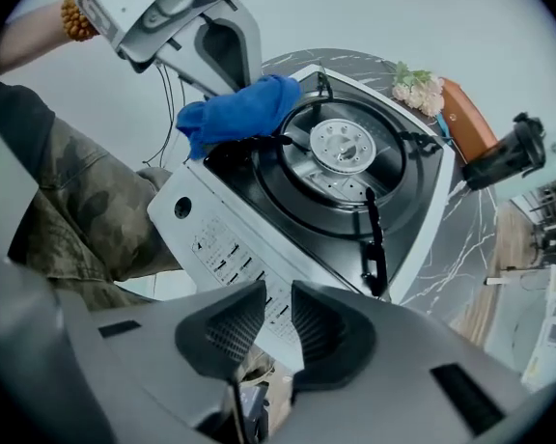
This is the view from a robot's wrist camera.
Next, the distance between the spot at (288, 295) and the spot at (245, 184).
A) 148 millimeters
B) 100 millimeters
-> B) 100 millimeters
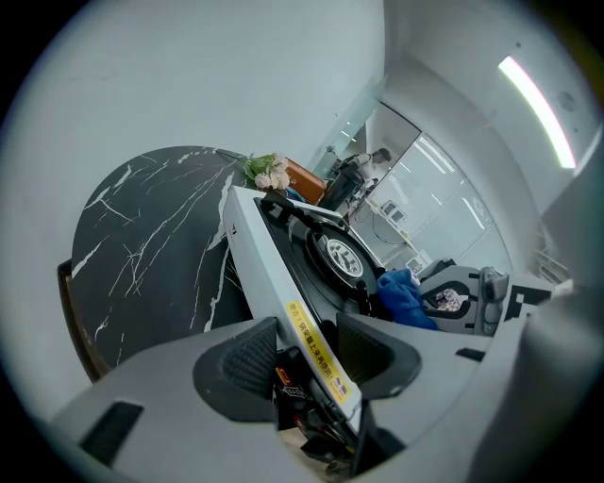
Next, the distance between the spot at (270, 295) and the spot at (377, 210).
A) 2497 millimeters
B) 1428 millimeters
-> A) 2497 millimeters
